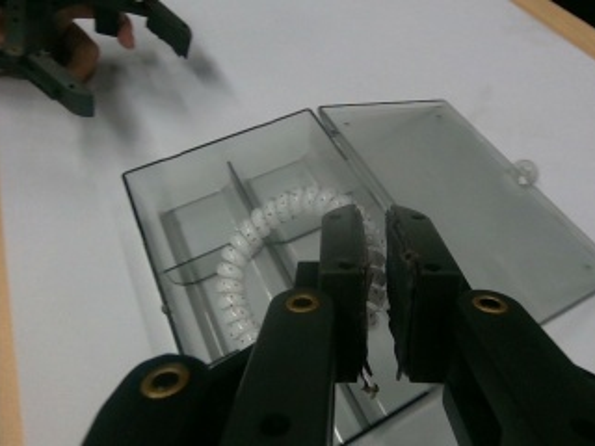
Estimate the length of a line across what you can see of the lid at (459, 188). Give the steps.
Actual size ≈ 21.6 cm
Edges: (357, 104), (590, 295)
Apparent size = sqrt((590 - 357)^2 + (295 - 104)^2) = 301 px
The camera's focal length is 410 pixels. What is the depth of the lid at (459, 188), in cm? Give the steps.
Distance from the camera = focal length * actual size / apparent size = 410 * 21.6 / 301 = 29.4 cm
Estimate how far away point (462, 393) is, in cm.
7.0
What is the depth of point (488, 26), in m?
0.404
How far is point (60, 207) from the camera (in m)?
0.273
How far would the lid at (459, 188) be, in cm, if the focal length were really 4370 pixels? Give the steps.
Distance from the camera = focal length * actual size / apparent size = 4370 * 21.6 / 301 = 313.6 cm
